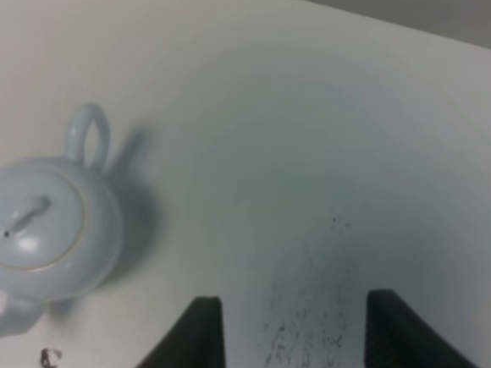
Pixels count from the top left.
[request] is the gripper right of the handle at <89, 113>? Write 1 for yes and 0 for no.
[reply] 1
[request] Tell me: which way should the gripper move sideways to avoid the teapot at <61, 217>, left or right?
[reply] right
[request] The direction from the handle at <89, 113> to the teapot at <61, 217> in the image: down or up?
[reply] down
[request] Determine whether a 7.8 centimetres forward translation of the gripper moves the fingertips beyond the point level with the handle at <89, 113>. Write 1 for yes and 0 for no.
[reply] 0
